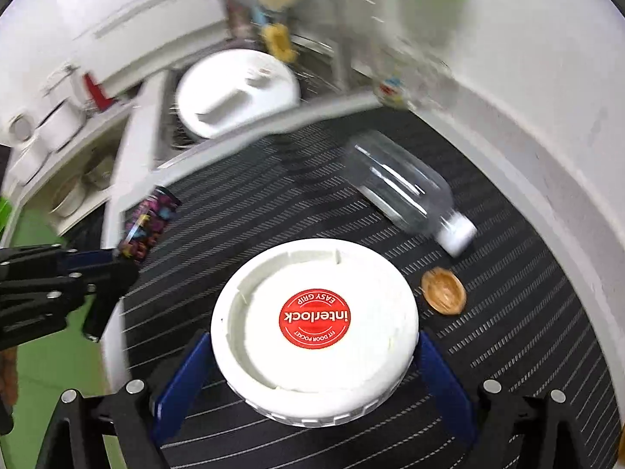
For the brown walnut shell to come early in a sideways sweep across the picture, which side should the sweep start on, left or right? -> Right
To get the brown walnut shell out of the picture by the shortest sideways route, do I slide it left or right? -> Right
